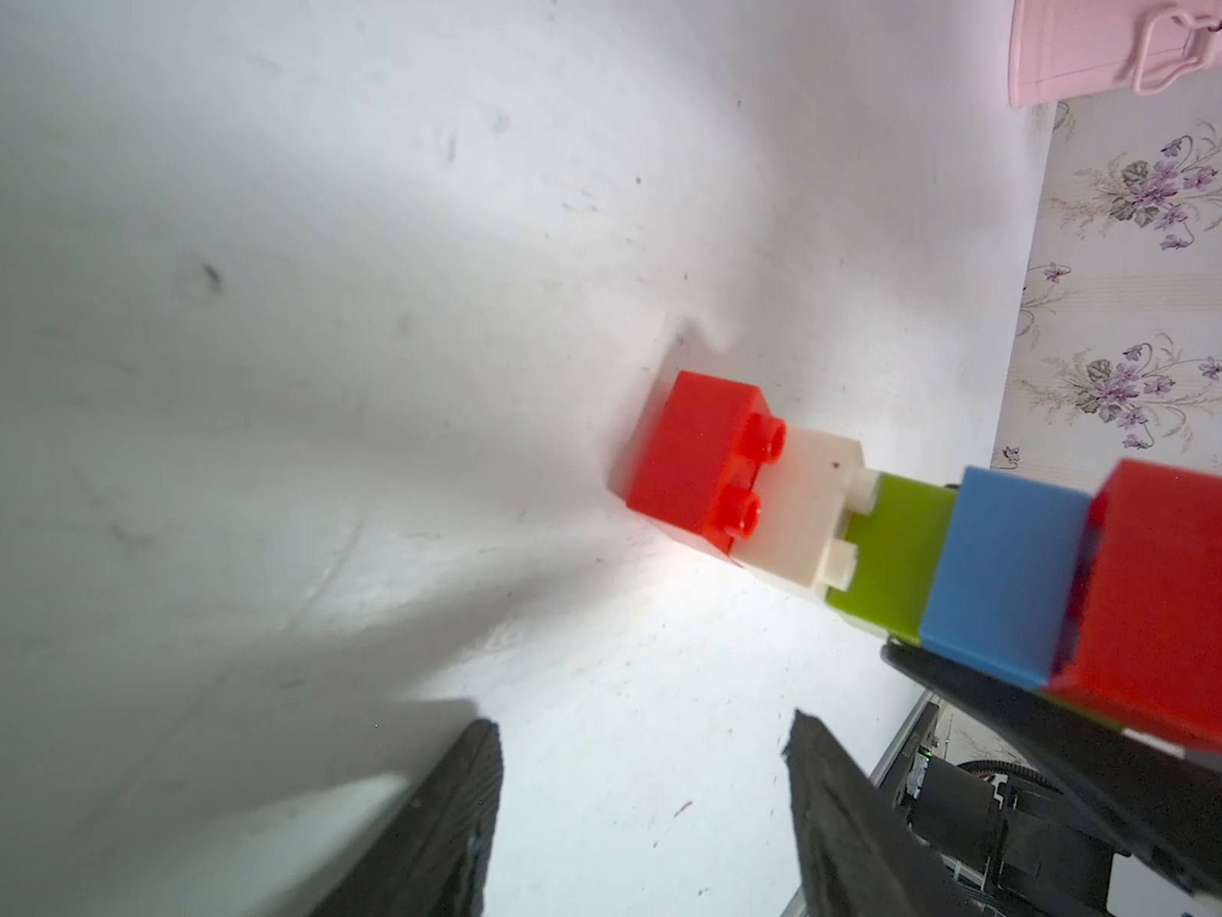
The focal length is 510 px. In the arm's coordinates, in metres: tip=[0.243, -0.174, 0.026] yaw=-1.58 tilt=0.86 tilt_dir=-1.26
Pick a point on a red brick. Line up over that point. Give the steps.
Red brick: at (1191, 610)
Where the gripper would land: (577, 690)
Gap right in the picture: about 0.040 m
Gap up in the picture: about 0.033 m
Picture right, in the arm's axes = (cos(yaw), sin(yaw)) = (cos(-1.58), sin(-1.58)) = (-0.009, -1.000)
Picture up, in the arm's axes = (-sin(yaw), cos(yaw)) = (1.000, -0.009)
Move = gap right * picture right + gap up * picture up = 0.040 * (-0.009, -1.000) + 0.033 * (1.000, -0.009) = (0.033, -0.040) m
New position = tip + move = (0.243, -0.174) + (0.033, -0.040) = (0.276, -0.214) m
Distance to move = sqrt(0.033^2 + (-0.040)^2) = 0.052 m
Lined up already (within 0.02 m)? 0.052 >= 0.02, so no
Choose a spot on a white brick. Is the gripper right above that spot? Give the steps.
White brick: at (797, 508)
Where the gripper would land: (577, 690)
Gap right in the picture: about 0.036 m
Gap up in the picture: about 0.035 m
Picture right, in the arm's axes = (cos(yaw), sin(yaw)) = (cos(-1.58), sin(-1.58)) = (-0.009, -1.000)
Picture up, in the arm's axes = (-sin(yaw), cos(yaw)) = (1.000, -0.009)
Move = gap right * picture right + gap up * picture up = 0.036 * (-0.009, -1.000) + 0.035 * (1.000, -0.009) = (0.035, -0.036) m
New position = tip + move = (0.243, -0.174) + (0.035, -0.036) = (0.278, -0.210) m
Distance to move = sqrt(0.035^2 + (-0.036)^2) = 0.050 m
Lined up (within 0.02 m)? 0.050 >= 0.02, so no
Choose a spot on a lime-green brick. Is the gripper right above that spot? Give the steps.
Lime-green brick: at (893, 546)
Where the gripper would land: (577, 690)
Gap right in the picture: about 0.045 m
Gap up in the picture: about 0.029 m
Picture right, in the arm's axes = (cos(yaw), sin(yaw)) = (cos(-1.58), sin(-1.58)) = (-0.009, -1.000)
Picture up, in the arm's axes = (-sin(yaw), cos(yaw)) = (1.000, -0.009)
Move = gap right * picture right + gap up * picture up = 0.045 * (-0.009, -1.000) + 0.029 * (1.000, -0.009) = (0.029, -0.045) m
New position = tip + move = (0.243, -0.174) + (0.029, -0.045) = (0.272, -0.219) m
Distance to move = sqrt(0.029^2 + (-0.045)^2) = 0.054 m
Lined up (within 0.02 m)? 0.054 >= 0.02, so no
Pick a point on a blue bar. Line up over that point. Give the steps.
Blue bar: at (1009, 571)
Where the gripper would land: (577, 690)
Gap right in the picture: about 0.044 m
Gap up in the picture: about 0.030 m
Picture right, in the arm's axes = (cos(yaw), sin(yaw)) = (cos(-1.58), sin(-1.58)) = (-0.009, -1.000)
Picture up, in the arm's axes = (-sin(yaw), cos(yaw)) = (1.000, -0.009)
Move = gap right * picture right + gap up * picture up = 0.044 * (-0.009, -1.000) + 0.030 * (1.000, -0.009) = (0.030, -0.044) m
New position = tip + move = (0.243, -0.174) + (0.030, -0.044) = (0.273, -0.218) m
Distance to move = sqrt(0.030^2 + (-0.044)^2) = 0.053 m
Lined up already (within 0.02 m)? 0.053 >= 0.02, so no
